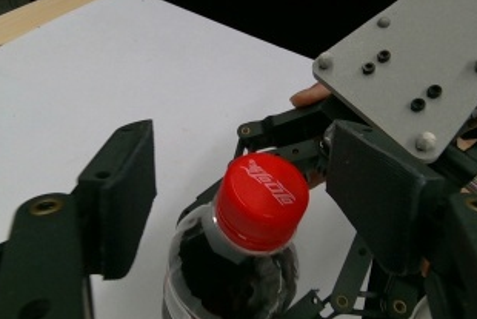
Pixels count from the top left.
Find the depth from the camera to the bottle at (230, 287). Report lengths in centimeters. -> 13.5 cm
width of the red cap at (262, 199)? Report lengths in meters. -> 0.029 m
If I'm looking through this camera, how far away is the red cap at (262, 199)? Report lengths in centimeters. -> 11.4 cm
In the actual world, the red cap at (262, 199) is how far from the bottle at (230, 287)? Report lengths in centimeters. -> 4.6 cm
